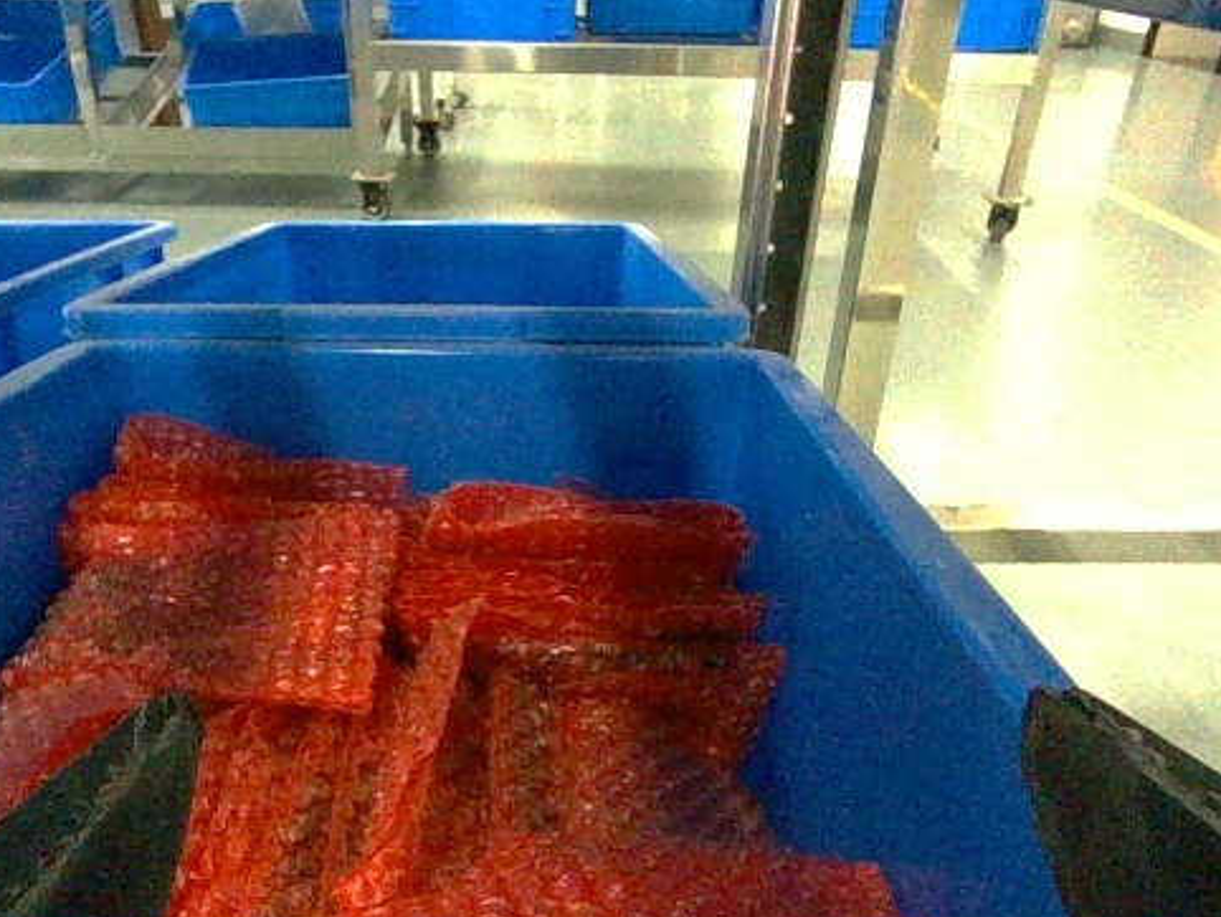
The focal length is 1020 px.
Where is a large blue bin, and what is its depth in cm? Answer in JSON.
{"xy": [571, 282], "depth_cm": 95.0}
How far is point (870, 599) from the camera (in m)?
0.303
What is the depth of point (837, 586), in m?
0.333
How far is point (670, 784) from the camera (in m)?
0.368
